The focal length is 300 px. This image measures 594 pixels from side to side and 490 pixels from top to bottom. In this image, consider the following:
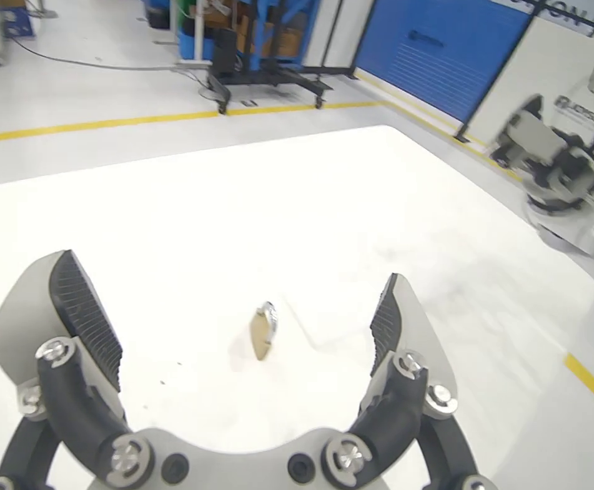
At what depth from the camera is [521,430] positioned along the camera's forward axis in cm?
35.0

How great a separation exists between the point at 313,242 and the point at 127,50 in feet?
11.125

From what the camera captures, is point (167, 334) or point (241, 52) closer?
point (167, 334)

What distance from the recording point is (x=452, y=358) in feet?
1.263

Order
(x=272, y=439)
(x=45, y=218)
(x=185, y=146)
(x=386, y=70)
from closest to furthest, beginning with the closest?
(x=272, y=439)
(x=45, y=218)
(x=185, y=146)
(x=386, y=70)

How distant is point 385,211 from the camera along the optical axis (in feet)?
1.807

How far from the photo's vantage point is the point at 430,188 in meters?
0.661

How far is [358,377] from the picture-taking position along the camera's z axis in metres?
0.326

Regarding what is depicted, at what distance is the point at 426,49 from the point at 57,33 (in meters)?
3.461

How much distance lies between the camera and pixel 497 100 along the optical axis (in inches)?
99.73

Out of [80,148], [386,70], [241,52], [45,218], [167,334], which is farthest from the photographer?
[386,70]

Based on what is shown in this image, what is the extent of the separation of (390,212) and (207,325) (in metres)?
0.381

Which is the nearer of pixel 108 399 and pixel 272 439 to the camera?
pixel 108 399

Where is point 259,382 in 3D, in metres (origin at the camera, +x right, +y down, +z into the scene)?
(-0.036, 0.137, 0.287)

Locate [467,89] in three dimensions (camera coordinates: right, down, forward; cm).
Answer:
(136.5, -125.0, 263.7)

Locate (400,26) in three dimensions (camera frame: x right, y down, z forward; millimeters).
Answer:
(897, -1898, 2777)

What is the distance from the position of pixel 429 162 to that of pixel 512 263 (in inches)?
11.47

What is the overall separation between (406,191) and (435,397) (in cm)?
58.1

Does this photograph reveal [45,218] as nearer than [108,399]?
No

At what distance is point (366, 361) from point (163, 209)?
32.4 cm

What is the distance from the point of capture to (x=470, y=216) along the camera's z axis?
632mm

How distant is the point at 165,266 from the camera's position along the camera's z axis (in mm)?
337

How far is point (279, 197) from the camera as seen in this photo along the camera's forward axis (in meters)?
0.493
